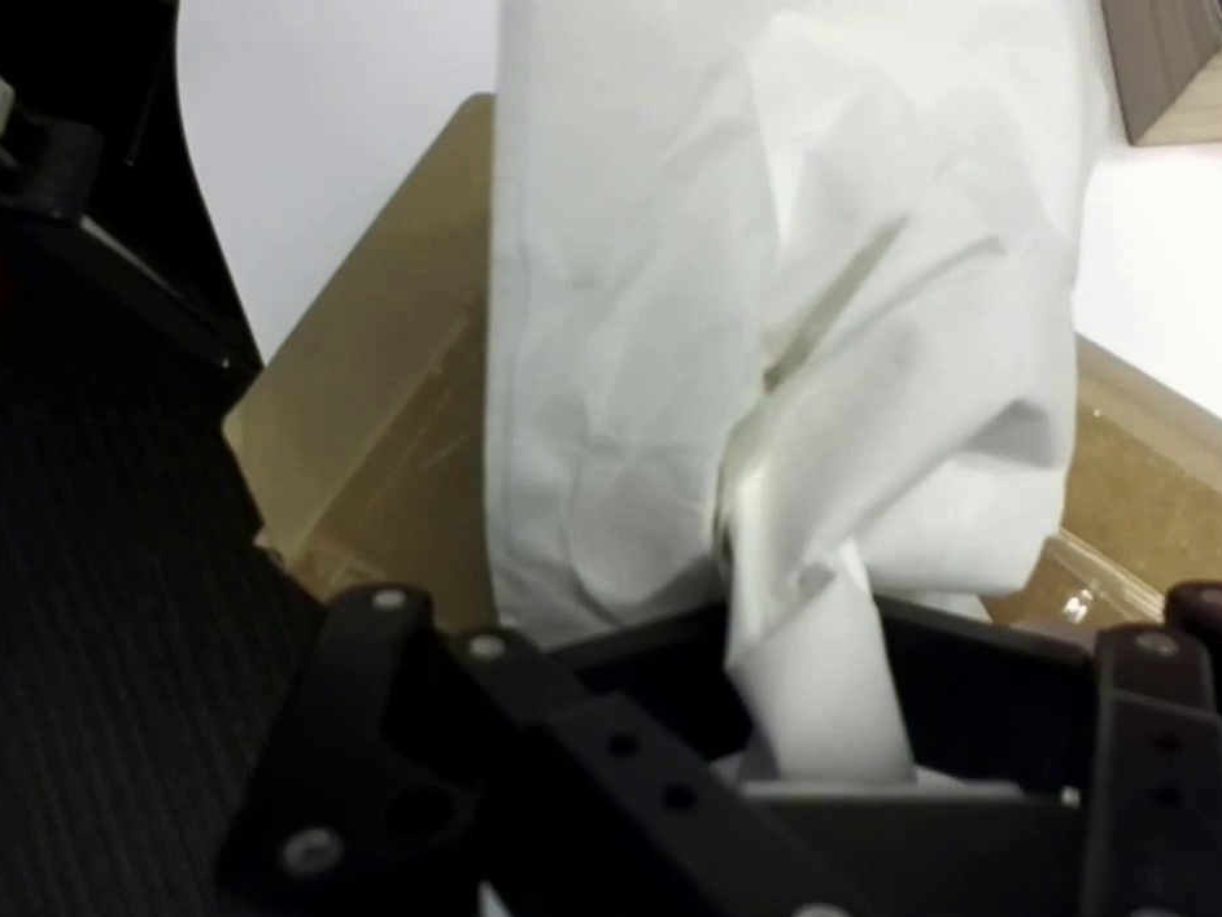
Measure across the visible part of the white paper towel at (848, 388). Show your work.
Physical span ≈ 8.2 cm
Opposite edges: (487, 377), (1076, 395)
Apparent span = √((1076 - 487)² + (395 - 377)²) = 589 px
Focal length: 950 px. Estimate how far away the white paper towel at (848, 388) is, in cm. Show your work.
Depth = focal length · physical span / apparent span = 950 · 8.2 / 589 = 13.2 cm
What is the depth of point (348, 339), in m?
0.20
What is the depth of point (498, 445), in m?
0.13
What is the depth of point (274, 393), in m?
0.21
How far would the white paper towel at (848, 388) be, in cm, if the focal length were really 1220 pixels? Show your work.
Depth = focal length · physical span / apparent span = 1220 · 8.2 / 589 = 17.0 cm
